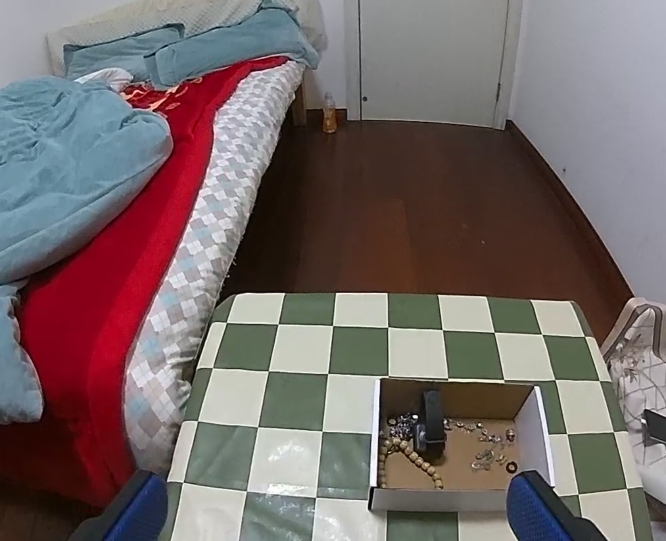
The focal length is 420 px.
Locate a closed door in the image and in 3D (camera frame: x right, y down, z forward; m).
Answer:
(433,9), at (0.505, -1.398, 1.820)

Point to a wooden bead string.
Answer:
(416, 462)

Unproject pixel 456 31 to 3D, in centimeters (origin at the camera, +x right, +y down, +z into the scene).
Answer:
(63.3, -131.0, 189.1)

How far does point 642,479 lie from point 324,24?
225.9cm

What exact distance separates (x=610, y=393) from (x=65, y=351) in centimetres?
73.6

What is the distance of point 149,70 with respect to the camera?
5.590ft

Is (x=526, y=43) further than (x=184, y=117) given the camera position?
Yes

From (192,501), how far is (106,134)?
29.27 inches

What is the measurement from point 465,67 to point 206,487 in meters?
2.31

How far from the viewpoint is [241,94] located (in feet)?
4.24

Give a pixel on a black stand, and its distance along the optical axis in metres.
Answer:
(433, 425), 0.381 metres

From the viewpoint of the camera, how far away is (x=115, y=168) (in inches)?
28.45

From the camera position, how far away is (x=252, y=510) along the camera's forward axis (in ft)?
1.20

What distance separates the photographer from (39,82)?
101.4cm

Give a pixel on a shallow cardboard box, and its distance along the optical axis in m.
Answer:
(541, 435), 0.350 m

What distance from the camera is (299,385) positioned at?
1.586 ft

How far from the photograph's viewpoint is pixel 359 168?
1840 mm

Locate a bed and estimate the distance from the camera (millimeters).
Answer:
(75,245), 616 millimeters

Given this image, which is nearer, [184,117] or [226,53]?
[184,117]

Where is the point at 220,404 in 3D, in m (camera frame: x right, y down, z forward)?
(-0.135, 0.156, 0.464)

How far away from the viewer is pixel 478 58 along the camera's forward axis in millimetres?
1981

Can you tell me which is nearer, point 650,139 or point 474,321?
point 474,321
